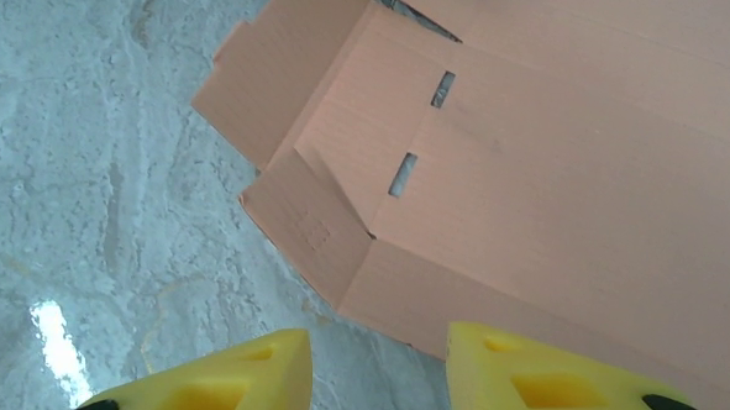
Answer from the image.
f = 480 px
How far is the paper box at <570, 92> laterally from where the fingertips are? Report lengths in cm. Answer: Maybe 8.5 centimeters right.
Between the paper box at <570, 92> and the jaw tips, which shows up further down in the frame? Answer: The jaw tips are further down in the frame.
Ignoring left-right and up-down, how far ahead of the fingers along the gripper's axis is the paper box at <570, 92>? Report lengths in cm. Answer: Approx. 13.4 centimeters.
